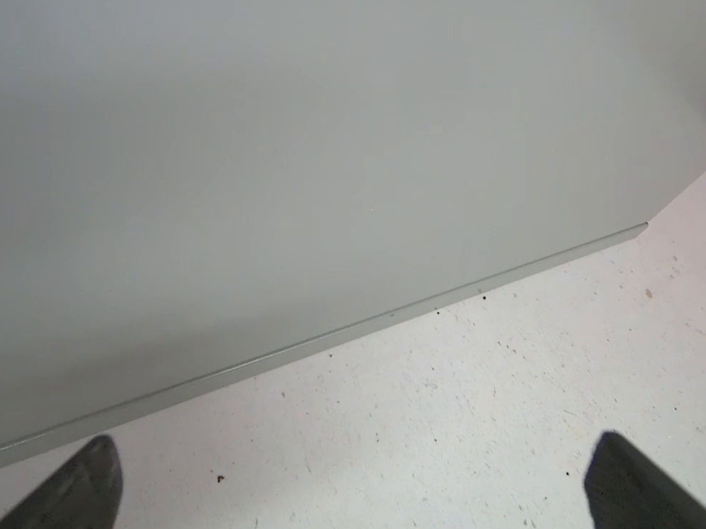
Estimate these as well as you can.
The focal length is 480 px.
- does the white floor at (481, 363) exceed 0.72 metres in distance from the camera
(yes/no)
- no
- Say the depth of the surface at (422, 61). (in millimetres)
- around 129 millimetres
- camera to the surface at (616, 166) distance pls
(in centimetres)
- around 26.2 centimetres
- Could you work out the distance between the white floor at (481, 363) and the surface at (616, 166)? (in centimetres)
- around 14.4 centimetres
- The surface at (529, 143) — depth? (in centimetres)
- around 19.6 centimetres
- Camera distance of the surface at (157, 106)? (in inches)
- around 4.2 inches
